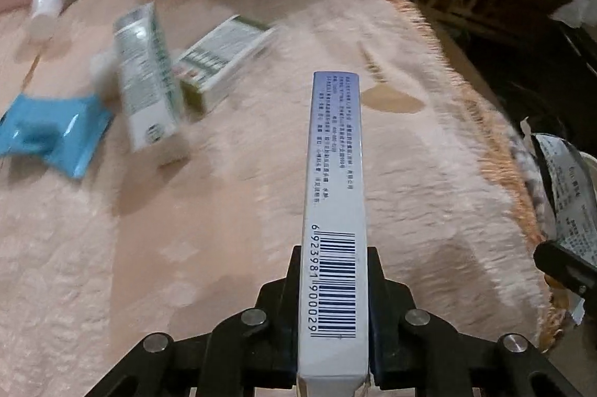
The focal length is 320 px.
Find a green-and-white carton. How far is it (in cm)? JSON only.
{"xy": [145, 80], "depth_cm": 17.9}
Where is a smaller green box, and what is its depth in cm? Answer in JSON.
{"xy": [223, 59], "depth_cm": 25.1}
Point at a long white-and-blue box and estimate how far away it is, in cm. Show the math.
Position in the image: (336, 205)
Edges: (300, 256), (366, 256)
Size in the image = 366 - 300 = 66 px
Actual size ≈ 1.9 cm
Distance from the camera = focal length · actual size / size in the image = 320 · 1.9 / 66 = 9.2 cm
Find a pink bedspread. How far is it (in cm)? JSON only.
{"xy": [77, 257], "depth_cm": 15.9}
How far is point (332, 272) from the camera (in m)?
0.086
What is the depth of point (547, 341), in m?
0.208
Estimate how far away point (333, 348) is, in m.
0.073
